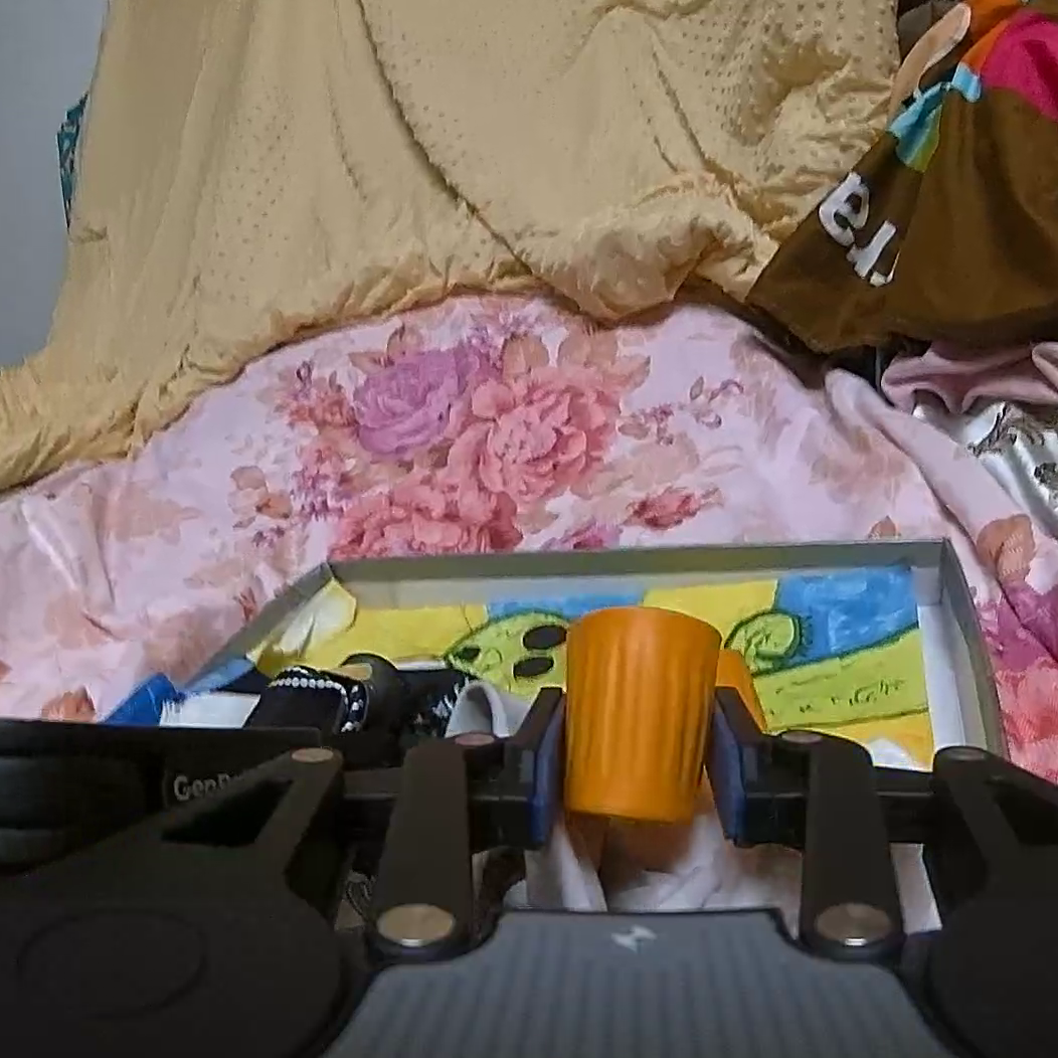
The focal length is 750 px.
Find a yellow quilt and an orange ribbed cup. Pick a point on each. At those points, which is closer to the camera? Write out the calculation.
Yellow quilt: at (478, 81), depth ~ 78.9 cm
Orange ribbed cup: at (639, 715), depth ~ 12.5 cm
Depths: 12.5 < 78.9
Closer to the camera: orange ribbed cup
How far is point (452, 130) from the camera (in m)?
0.76
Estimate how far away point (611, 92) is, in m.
0.81
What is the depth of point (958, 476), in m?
0.39
